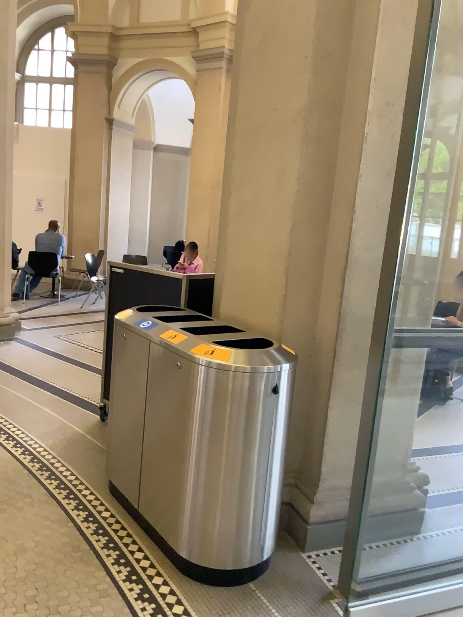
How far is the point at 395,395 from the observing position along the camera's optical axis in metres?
2.67

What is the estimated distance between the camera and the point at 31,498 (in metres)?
2.71

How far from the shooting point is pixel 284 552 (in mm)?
2488

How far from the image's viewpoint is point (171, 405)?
2207 mm

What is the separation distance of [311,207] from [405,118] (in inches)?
27.6

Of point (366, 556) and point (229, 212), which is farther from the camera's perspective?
point (229, 212)

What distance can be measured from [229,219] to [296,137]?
615 mm

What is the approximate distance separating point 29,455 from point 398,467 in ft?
7.14

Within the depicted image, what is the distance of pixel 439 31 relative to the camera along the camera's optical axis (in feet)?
7.38

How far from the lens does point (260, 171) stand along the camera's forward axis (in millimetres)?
2652

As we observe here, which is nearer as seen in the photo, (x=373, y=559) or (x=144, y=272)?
(x=373, y=559)

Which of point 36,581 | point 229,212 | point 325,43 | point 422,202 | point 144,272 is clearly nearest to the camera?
point 36,581

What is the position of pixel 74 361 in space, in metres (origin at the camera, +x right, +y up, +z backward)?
(-1.52, -0.53, -4.96)

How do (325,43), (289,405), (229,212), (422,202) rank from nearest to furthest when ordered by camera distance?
(325,43), (422,202), (289,405), (229,212)

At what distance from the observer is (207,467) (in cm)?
210

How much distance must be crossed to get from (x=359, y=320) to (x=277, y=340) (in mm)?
413

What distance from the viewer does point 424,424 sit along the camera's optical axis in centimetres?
428

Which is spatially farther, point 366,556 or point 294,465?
point 294,465

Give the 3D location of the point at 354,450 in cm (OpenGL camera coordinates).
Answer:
(57, -68, -242)

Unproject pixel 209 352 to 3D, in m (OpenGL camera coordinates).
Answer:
(-0.09, -0.19, -2.13)

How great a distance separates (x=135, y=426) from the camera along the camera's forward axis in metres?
2.58

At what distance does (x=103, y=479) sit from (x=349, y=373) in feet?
5.02

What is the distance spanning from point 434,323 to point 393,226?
682 millimetres
